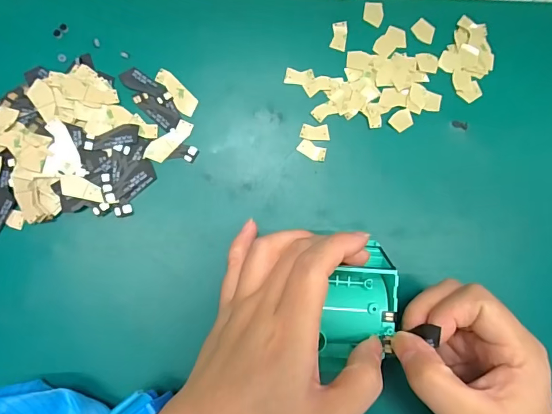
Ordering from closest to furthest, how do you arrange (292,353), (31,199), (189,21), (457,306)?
1. (292,353)
2. (457,306)
3. (31,199)
4. (189,21)

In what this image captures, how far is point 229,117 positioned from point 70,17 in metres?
0.13

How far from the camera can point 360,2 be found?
0.983 ft

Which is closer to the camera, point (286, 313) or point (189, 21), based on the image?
point (286, 313)

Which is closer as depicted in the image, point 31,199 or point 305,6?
point 31,199

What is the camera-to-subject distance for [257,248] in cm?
23.7

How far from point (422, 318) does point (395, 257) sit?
2.14 inches

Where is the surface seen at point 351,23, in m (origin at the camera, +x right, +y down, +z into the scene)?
(0.055, -0.134, 0.298)

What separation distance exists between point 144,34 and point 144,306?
19.0cm

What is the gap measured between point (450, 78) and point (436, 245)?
123mm

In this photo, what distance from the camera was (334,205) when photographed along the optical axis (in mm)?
284

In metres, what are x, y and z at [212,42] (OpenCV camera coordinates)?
(-0.046, -0.118, 0.293)

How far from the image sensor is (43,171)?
0.27 m

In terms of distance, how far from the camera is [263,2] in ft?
0.98

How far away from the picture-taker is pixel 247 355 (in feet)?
0.68

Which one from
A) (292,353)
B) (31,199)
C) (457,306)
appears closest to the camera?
(292,353)

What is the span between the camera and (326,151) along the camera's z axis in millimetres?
288

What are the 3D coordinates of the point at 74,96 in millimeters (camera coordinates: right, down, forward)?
(-135, -74, 273)

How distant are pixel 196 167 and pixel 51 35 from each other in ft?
0.45

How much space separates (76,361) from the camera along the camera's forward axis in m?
0.28

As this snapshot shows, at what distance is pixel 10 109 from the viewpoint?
0.27 metres

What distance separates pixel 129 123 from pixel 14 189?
0.280 feet
